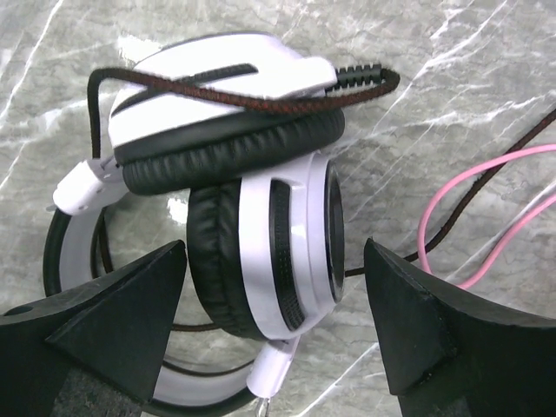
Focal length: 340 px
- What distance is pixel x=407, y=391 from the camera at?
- 95 millimetres.
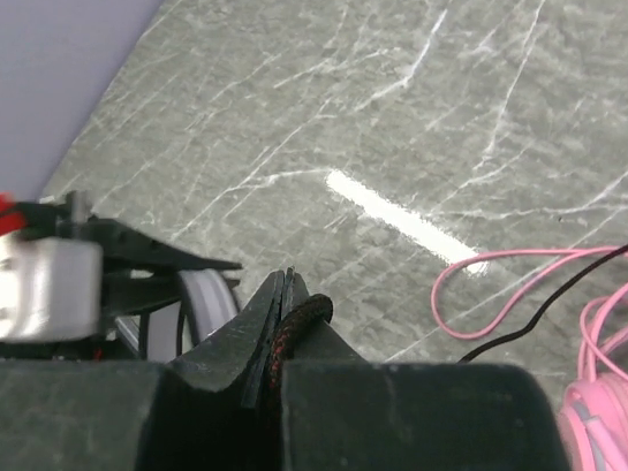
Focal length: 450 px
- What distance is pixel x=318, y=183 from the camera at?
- 534 millimetres.
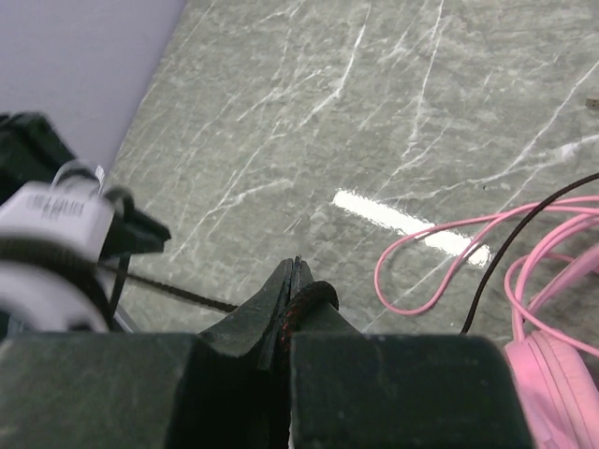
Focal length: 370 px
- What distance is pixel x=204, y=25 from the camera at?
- 689 millimetres.
